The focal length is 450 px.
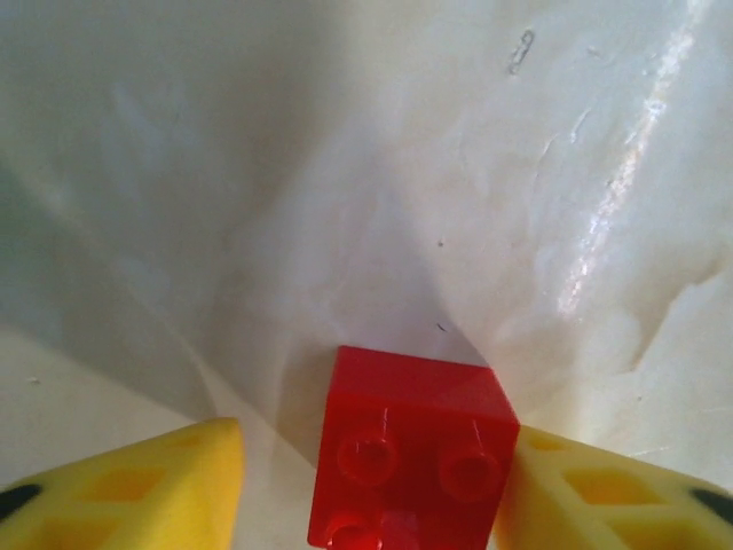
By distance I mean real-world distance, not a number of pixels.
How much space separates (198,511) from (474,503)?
0.148ft

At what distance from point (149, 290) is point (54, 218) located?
2.3 cm

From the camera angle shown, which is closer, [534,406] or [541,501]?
[541,501]

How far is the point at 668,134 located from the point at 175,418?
11.0 cm

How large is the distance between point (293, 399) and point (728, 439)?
8.9cm

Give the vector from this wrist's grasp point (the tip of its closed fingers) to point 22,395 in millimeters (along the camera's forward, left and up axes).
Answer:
(4, 75, 9)

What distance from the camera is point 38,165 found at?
0.277ft

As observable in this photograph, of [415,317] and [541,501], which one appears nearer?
[541,501]

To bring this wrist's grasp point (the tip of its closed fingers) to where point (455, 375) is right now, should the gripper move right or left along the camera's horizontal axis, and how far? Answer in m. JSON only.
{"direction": "right", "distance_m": 0.017}

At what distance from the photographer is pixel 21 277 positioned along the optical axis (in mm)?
91

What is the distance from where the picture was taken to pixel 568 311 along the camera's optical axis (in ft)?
0.28

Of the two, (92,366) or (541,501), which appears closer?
(541,501)

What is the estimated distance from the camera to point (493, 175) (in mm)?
80

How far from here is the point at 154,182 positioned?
84 millimetres

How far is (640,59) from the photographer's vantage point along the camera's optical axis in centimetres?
7.4

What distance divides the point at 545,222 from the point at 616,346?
0.094ft

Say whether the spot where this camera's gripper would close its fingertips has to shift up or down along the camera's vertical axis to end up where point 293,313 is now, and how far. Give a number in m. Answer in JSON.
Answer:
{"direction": "up", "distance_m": 0.027}

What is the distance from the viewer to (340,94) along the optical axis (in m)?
0.08

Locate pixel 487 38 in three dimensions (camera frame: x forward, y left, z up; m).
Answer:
(0.074, -0.021, 0.040)

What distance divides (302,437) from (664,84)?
0.09 metres

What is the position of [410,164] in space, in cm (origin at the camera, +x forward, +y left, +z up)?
(8.0, -0.9, 2.0)

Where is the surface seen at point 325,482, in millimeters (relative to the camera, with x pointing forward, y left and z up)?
(75, 6, -34)

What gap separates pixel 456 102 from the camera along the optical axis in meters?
0.08

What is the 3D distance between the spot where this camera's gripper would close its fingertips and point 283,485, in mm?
22

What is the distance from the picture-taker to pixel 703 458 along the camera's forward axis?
0.301 feet
